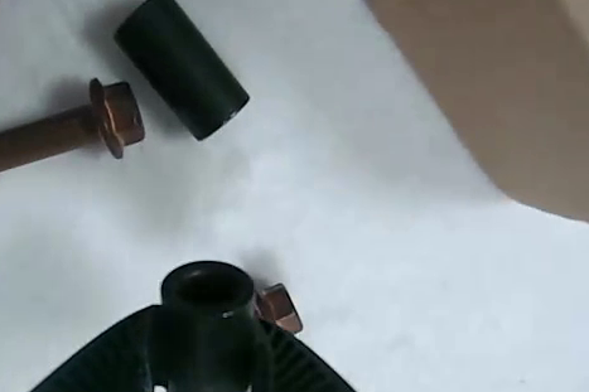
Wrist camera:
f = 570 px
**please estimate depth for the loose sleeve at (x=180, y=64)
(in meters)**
0.134 meters, roughly.

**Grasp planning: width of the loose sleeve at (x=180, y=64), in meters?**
Around 0.016 meters across.

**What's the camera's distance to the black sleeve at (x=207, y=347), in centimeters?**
11.2 centimeters from the camera.

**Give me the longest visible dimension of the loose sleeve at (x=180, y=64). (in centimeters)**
Estimated 3.3 centimeters.

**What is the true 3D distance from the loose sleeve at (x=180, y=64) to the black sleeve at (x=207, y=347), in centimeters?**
6.7 centimeters or so.

